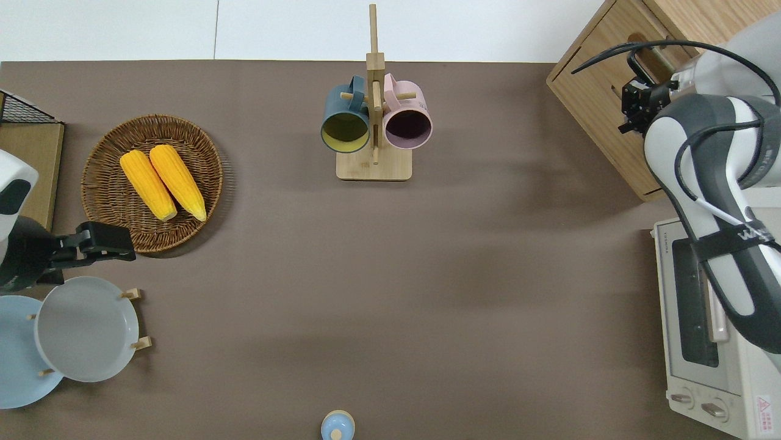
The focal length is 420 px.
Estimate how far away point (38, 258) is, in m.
0.391
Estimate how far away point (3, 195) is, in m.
0.337
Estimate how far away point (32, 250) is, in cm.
38.4
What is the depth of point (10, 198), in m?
0.343
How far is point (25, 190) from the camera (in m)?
0.353
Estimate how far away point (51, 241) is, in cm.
40.9
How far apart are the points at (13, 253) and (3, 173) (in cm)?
7.3
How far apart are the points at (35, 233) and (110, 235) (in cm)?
6.4
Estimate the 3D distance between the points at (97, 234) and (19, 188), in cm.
9.4
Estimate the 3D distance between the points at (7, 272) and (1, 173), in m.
0.088
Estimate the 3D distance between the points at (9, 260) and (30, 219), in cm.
5.6
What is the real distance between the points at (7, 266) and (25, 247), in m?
0.022
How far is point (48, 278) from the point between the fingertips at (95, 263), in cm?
4.8
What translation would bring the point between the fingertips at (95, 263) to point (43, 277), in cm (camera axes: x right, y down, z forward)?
-3.8, 1.2, -3.2
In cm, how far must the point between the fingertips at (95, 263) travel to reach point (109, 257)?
6.9
